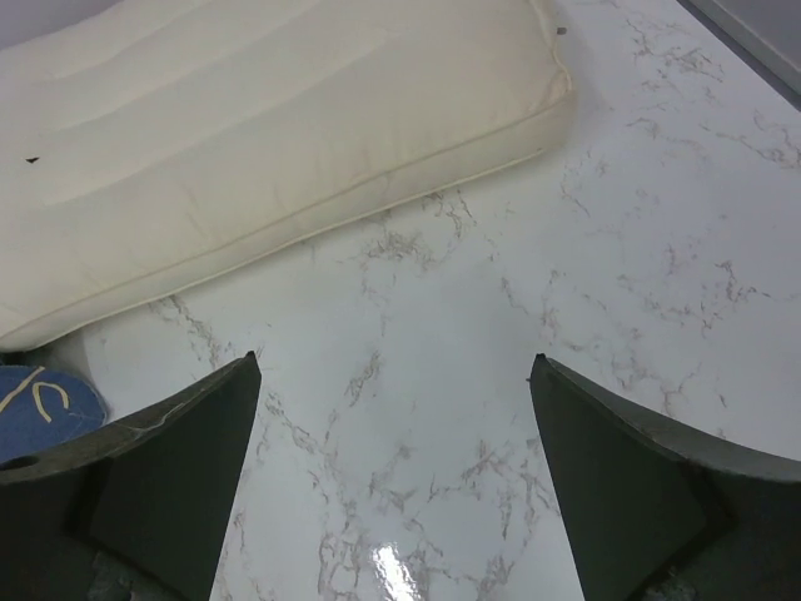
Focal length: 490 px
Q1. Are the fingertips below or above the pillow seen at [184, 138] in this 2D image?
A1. Below.

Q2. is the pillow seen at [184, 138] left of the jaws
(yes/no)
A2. Yes.

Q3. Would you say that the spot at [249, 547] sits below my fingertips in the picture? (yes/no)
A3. Yes.

